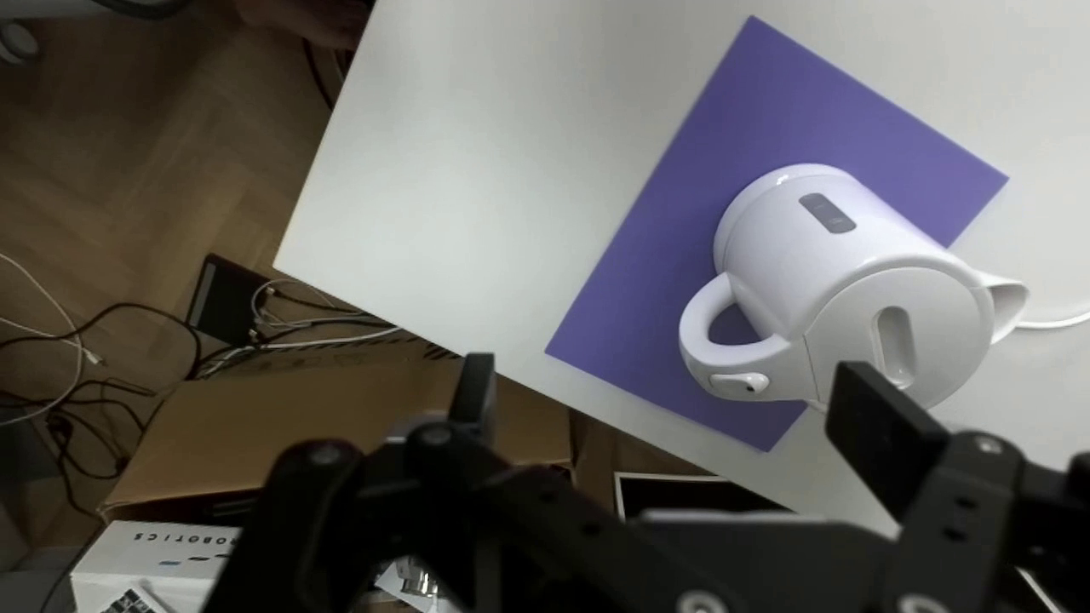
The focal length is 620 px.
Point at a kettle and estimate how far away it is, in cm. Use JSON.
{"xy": [849, 288], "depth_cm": 36.2}
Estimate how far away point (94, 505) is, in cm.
165.4
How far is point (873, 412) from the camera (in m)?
0.14
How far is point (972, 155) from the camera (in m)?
0.50
